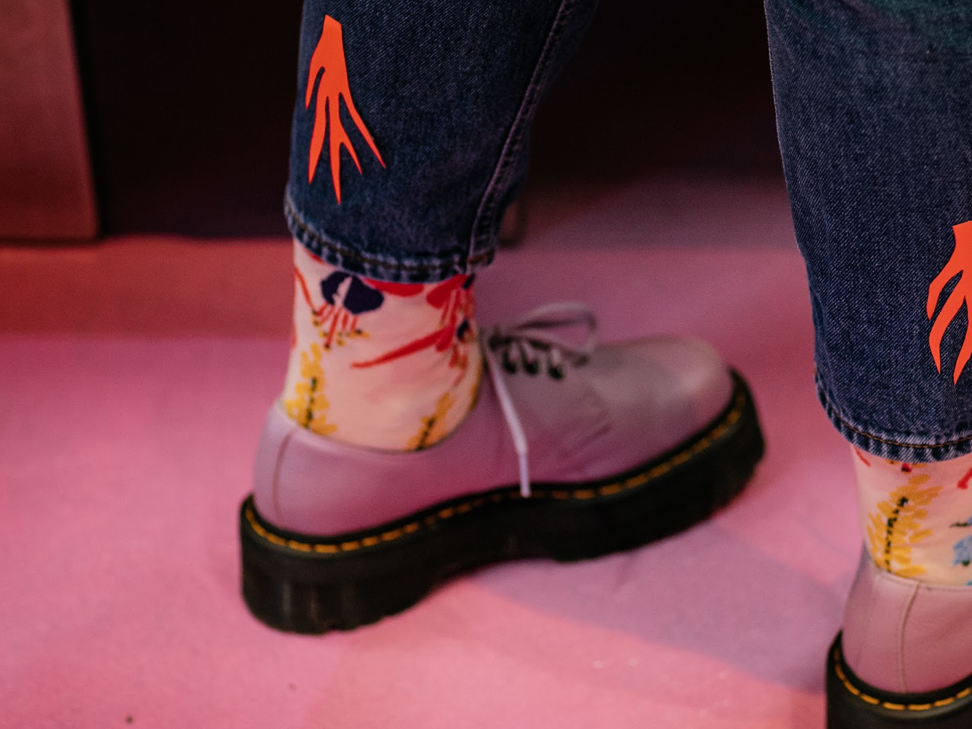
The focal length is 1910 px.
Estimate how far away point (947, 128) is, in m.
0.734
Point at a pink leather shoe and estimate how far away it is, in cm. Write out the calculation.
Location: (496, 476)
Endpoints: (244, 563), (749, 394)
Span in pixels = sqrt((749 - 244)^2 + (563 - 394)^2) = 533 px
Physical span ≈ 27.7 cm
Distance = focal length * physical span / span in pixels = 1910 * 27.7 / 533 = 99.3 cm
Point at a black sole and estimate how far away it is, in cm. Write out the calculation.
Location: (492, 532)
Endpoints: (244, 600), (760, 455)
Span in pixels = sqrt((760 - 244)^2 + (600 - 455)^2) = 536 px
Physical span ≈ 27.9 cm
Distance = focal length * physical span / span in pixels = 1910 * 27.9 / 536 = 99.4 cm
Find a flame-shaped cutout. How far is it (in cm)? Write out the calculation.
Location: (330, 102)
Endpoints: (325, 16), (338, 200)
Span in pixels = sqrt((338 - 325)^2 + (200 - 16)^2) = 184 px
Physical span ≈ 8.2 cm
Distance = focal length * physical span / span in pixels = 1910 * 8.2 / 184 = 85.1 cm
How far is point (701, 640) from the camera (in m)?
0.966
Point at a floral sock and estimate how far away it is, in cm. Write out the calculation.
Location: (380, 356)
Endpoints: (292, 323), (476, 394)
Span in pixels = sqrt((476 - 292)^2 + (394 - 323)^2) = 197 px
Physical span ≈ 9.4 cm
Distance = focal length * physical span / span in pixels = 1910 * 9.4 / 197 = 91.1 cm
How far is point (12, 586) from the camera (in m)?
0.995
